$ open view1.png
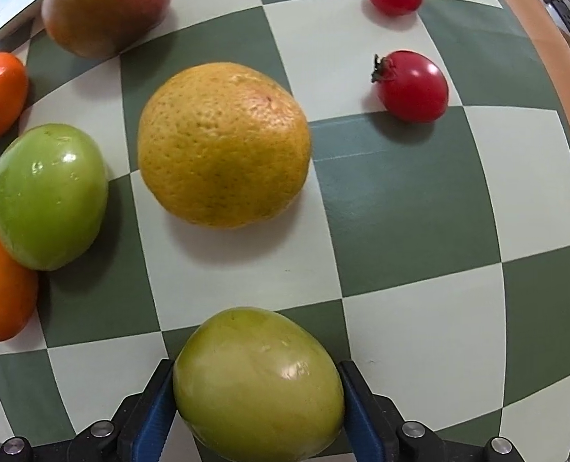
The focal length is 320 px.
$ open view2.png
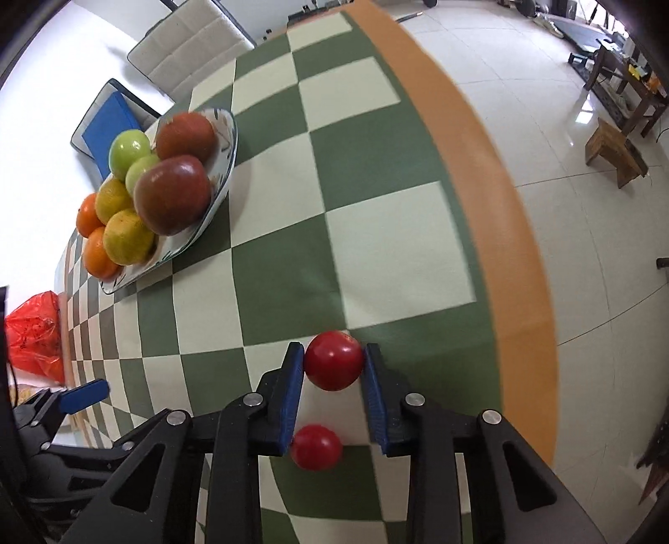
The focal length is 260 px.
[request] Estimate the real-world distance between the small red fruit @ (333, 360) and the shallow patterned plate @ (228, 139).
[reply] 19.0cm
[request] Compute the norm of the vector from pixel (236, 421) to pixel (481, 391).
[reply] 12.6cm
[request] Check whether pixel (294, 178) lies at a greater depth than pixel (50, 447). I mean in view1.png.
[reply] yes
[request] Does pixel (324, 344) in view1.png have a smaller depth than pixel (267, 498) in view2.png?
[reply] yes
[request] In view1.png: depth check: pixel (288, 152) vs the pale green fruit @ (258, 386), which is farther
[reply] pixel (288, 152)
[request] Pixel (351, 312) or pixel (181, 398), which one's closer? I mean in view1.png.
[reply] pixel (181, 398)
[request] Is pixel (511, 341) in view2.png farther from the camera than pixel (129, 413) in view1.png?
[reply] yes
